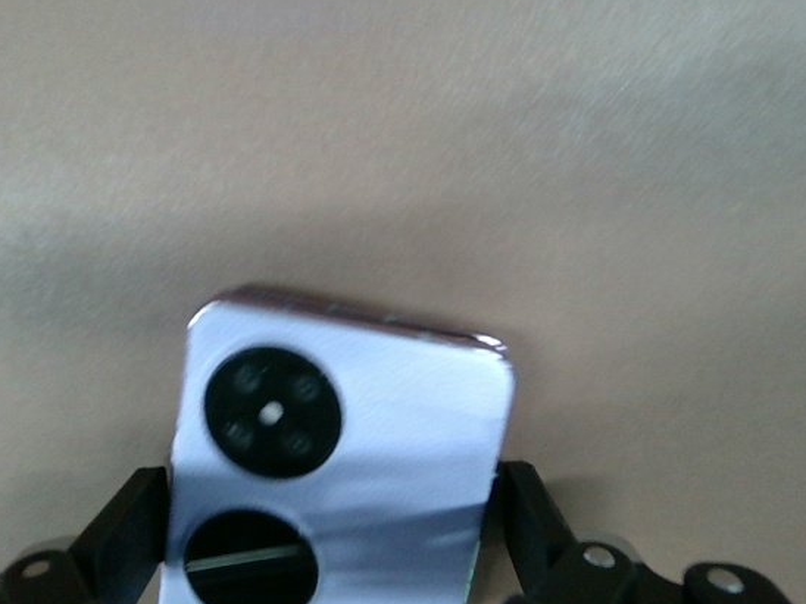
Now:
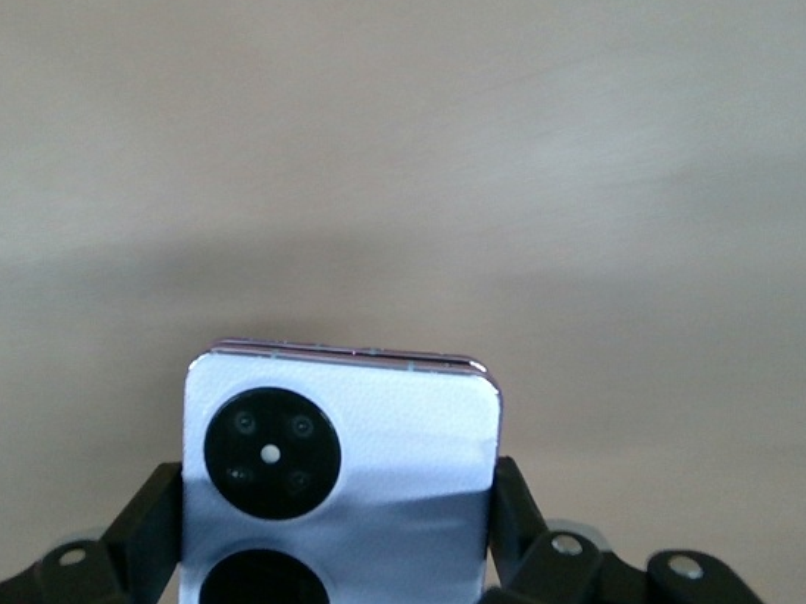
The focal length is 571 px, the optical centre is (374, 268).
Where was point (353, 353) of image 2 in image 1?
moved
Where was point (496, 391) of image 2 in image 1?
moved
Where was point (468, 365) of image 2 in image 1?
moved
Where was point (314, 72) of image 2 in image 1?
out of view
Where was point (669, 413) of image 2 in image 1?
out of view
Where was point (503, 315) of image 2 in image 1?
out of view
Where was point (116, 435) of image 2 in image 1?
[395, 180]
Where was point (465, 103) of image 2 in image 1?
out of view
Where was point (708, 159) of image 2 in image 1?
out of view
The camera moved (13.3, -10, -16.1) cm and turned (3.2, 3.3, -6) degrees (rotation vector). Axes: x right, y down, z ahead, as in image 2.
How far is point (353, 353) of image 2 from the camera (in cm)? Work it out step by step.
Same point in image 1: it moved, so can't triangulate
Depth by eye ≈ 14.1 cm
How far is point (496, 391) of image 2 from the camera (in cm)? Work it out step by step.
Same point in image 1: it moved, so can't triangulate
Depth by eye ≈ 13.5 cm
